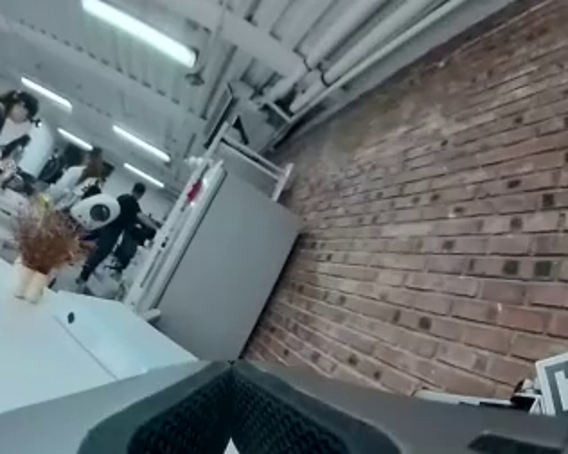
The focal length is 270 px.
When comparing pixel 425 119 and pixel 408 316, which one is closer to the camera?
pixel 408 316

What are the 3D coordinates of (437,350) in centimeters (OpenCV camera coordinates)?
(42.2, 32.6, 67.7)

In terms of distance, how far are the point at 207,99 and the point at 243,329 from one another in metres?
3.119

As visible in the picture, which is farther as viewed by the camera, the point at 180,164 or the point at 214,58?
the point at 180,164

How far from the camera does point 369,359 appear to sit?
0.832 m

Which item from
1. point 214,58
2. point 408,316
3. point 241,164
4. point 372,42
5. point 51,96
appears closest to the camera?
point 408,316

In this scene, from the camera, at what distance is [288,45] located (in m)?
2.156

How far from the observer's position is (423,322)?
76.3 cm

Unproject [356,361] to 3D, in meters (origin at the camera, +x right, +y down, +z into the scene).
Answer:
(0.254, 0.445, 0.867)

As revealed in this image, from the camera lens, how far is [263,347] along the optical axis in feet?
4.391

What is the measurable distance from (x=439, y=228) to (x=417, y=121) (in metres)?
0.619

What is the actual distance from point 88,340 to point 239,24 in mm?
2460

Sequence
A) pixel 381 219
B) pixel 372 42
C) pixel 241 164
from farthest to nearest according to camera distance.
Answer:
pixel 241 164 → pixel 372 42 → pixel 381 219

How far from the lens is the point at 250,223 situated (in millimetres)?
1385

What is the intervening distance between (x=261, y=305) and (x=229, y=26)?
217.8 centimetres

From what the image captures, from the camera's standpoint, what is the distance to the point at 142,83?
3417mm

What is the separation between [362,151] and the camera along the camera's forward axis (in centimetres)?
153.3

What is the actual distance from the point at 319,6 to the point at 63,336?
7.817 ft

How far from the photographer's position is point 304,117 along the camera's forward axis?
275.8 centimetres

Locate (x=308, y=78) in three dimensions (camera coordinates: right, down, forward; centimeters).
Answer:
(23.1, -121.9, 211.8)

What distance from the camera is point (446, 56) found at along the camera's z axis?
4.008ft

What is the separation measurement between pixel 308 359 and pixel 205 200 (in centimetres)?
85.4

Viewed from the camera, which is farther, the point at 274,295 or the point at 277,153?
the point at 277,153
